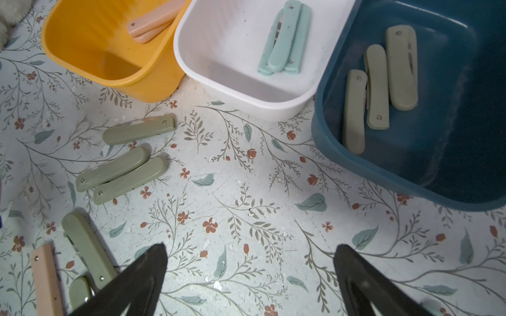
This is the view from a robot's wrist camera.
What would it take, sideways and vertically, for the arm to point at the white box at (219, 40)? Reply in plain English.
The horizontal and vertical correction to target the white box at (219, 40) is 4.7 cm left and 11.1 cm up.

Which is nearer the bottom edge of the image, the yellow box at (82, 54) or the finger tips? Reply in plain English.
The finger tips are closer to the bottom edge than the yellow box at (82, 54).

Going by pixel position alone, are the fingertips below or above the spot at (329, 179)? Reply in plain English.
The fingertips appear below the spot at (329, 179) in the image.

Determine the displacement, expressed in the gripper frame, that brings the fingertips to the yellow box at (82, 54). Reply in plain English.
Using the gripper's own axes, the move from the fingertips to the yellow box at (82, 54) is 24.6 cm left, 9.5 cm up and 22.4 cm forward.

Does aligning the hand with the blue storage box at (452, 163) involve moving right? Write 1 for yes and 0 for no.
1

